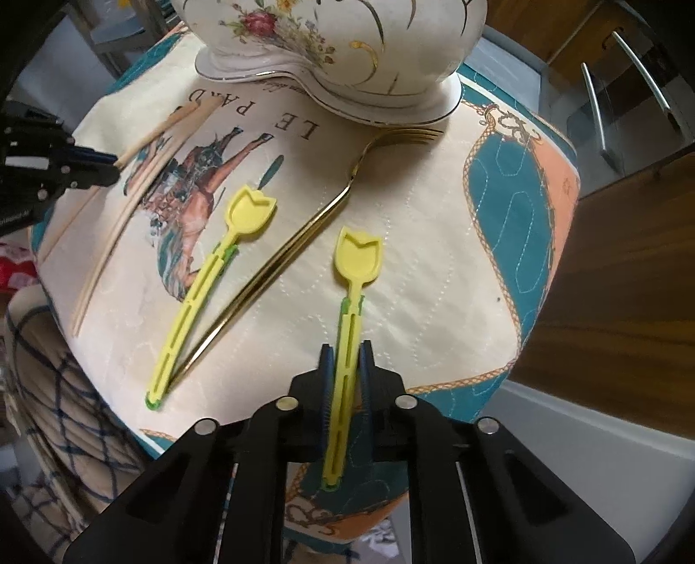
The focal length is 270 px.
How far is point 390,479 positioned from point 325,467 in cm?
4.0

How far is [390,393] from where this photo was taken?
88mm

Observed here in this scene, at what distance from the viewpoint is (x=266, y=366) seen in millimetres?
123

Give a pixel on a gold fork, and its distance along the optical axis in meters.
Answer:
(307, 229), 0.128 meters

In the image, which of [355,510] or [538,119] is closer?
[355,510]

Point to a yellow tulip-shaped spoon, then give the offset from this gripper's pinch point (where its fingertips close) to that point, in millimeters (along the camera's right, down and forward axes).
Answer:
(359,260), offset (4, -49, 0)

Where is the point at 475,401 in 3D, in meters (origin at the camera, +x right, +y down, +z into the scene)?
(0.072, 0.065, 0.129)

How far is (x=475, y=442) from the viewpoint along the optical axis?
61 mm

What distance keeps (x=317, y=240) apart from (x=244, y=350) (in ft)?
0.22

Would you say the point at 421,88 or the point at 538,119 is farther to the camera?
the point at 538,119

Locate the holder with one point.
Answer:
(339, 44)

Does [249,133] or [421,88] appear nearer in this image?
[421,88]

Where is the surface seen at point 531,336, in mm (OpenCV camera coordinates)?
(361, 97, 430)

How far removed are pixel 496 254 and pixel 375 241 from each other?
71 mm

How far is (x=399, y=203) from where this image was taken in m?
0.14

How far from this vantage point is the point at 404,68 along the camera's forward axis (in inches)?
3.23

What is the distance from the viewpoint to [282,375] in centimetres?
12.4

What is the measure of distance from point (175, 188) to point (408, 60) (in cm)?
14.0

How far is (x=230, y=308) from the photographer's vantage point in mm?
124

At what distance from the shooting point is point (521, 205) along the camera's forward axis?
13.8cm
